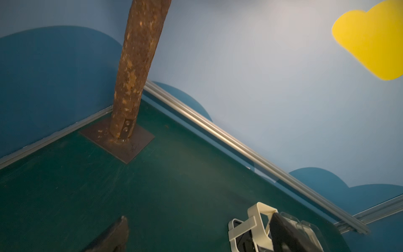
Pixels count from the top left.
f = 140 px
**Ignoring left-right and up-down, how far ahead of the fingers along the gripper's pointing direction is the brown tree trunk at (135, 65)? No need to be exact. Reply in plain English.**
Approx. 22 cm.

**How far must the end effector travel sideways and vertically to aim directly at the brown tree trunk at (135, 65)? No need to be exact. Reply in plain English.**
11 cm left and 8 cm up should do it.

